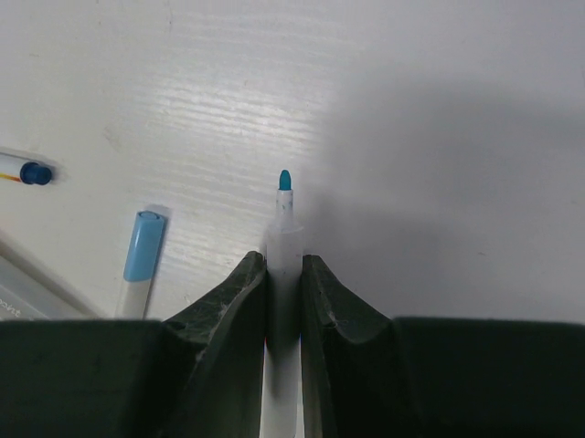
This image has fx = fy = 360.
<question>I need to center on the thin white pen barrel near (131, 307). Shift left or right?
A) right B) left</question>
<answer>B</answer>
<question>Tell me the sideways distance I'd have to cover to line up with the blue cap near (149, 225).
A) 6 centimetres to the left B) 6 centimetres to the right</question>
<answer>A</answer>
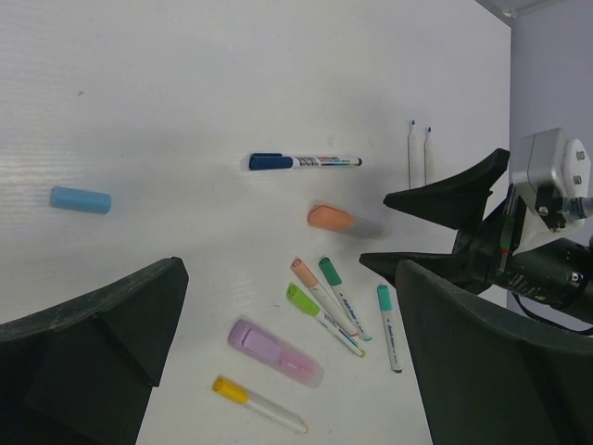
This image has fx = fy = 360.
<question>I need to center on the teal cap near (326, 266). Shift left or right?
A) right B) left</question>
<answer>A</answer>
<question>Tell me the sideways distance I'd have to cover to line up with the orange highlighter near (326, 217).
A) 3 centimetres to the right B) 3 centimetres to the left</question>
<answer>A</answer>
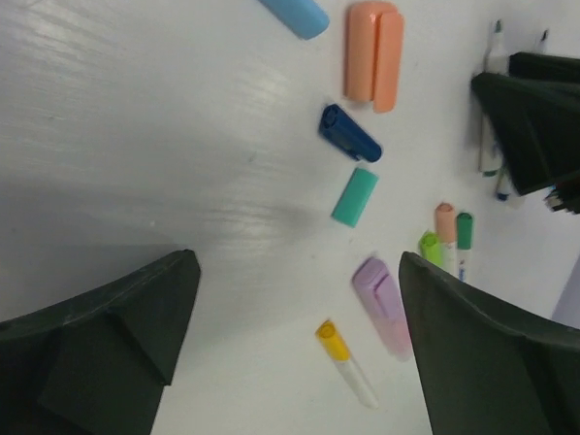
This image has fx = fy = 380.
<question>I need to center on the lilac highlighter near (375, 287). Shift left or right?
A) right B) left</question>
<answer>A</answer>
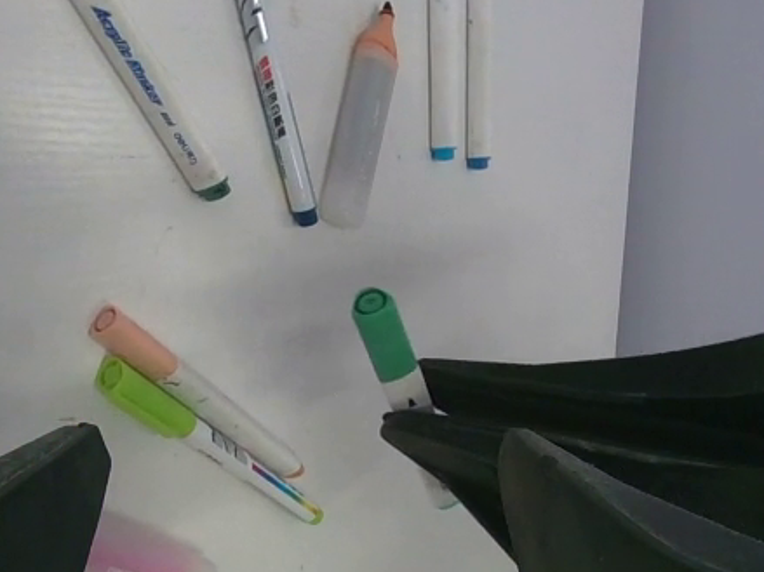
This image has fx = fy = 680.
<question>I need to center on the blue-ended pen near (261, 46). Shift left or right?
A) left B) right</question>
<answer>A</answer>
